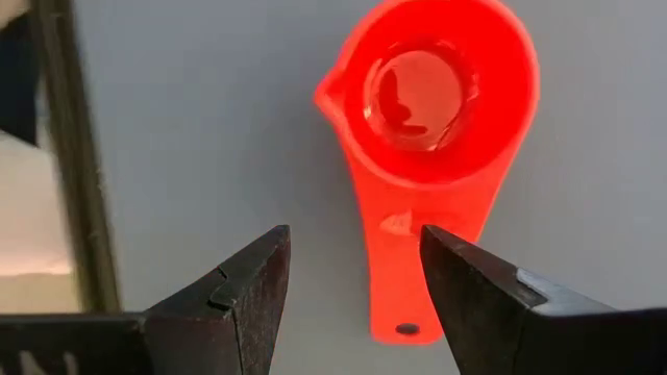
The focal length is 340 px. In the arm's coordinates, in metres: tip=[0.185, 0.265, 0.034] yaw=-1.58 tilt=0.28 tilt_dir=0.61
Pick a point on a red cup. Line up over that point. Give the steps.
Red cup: pixel (427, 125)
Going straight down, the gripper lands at: (368, 238)
Gap right in the image ≈ 0.021 m
Gap up in the image ≈ 0.039 m
Image right, in the arm's axes = (cos(yaw), sin(yaw)) = (cos(-1.58), sin(-1.58)) = (-0.009, -1.000)
Image up, in the arm's axes = (-sin(yaw), cos(yaw)) = (1.000, -0.009)
Move = gap right × image right + gap up × image up = 0.021 × (-0.009, -1.000) + 0.039 × (1.000, -0.009) = (0.039, -0.021) m
Target = tip + move = (0.185, 0.265) + (0.039, -0.021) = (0.224, 0.244) m
Length of the move = √(0.039² + (-0.021)²) = 0.044 m
Lined up already (within 0.02 m)? 0.044 ≥ 0.02, so no
